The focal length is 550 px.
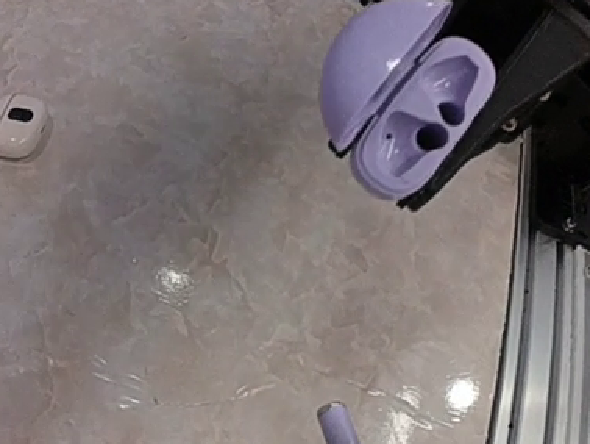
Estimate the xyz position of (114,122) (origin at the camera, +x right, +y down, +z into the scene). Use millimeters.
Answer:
(-138, -75, 403)

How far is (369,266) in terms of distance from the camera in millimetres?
383

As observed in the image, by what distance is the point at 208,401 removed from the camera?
11.83 inches

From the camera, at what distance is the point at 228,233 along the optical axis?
36.9 cm

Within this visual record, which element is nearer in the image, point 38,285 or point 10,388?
point 10,388

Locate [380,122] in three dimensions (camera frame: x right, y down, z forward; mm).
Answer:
(21, -25, 135)

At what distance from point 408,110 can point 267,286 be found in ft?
0.767

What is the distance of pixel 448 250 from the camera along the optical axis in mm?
408

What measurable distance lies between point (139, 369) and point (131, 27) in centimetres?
32.0

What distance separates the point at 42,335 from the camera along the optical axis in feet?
0.972

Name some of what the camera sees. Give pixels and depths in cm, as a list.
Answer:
- open lilac case [420, 103]: 13.6 cm

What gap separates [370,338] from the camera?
1.146ft

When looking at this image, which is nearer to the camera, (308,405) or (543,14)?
(543,14)

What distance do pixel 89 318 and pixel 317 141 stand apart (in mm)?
228

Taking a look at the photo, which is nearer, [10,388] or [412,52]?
[412,52]

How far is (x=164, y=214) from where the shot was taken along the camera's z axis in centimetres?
36.6

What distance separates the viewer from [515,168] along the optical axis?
48.9cm

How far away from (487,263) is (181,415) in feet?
0.836
